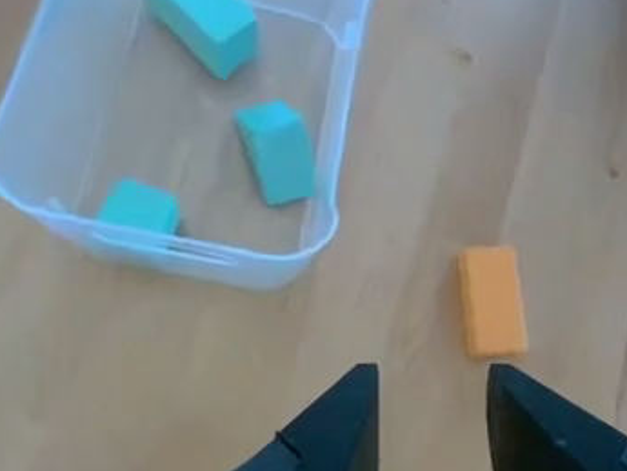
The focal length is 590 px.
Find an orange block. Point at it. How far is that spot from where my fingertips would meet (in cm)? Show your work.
Where the fingertips would meet: at (429, 401), depth ≈ 11.0 cm
Orange block: at (491, 300), depth ≈ 33.0 cm
Forward = object depth − fingertip depth = 33.0 − 11.0 = 22.0 cm
Right of the fingertips ≈ 5.6 cm
Down from the fingertips ≈ -1.7 cm
Distance = √(forward² + right² + down²) = √(22.0² + 5.6² + (-1.7)²) = 22.8 cm
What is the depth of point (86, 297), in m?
0.293
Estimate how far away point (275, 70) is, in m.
0.351
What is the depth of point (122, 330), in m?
0.293
